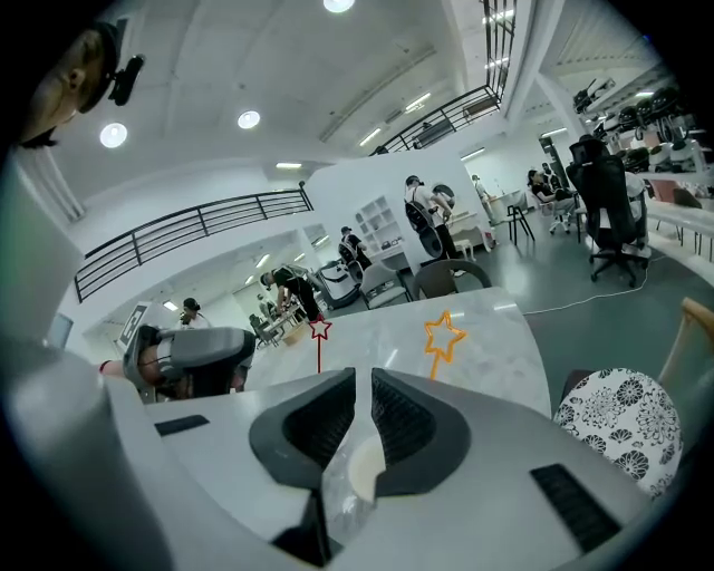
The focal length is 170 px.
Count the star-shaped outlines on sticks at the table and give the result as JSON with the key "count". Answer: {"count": 2}
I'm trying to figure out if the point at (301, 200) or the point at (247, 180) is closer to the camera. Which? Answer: The point at (247, 180)
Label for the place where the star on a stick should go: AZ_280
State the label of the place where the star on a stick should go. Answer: AZ_280
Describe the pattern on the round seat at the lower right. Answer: Black floral print on white
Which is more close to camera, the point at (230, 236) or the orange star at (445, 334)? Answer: The orange star at (445, 334)
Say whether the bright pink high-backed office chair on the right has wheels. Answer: The high-backed office chair on the right is black, not pink, and it does have wheels.
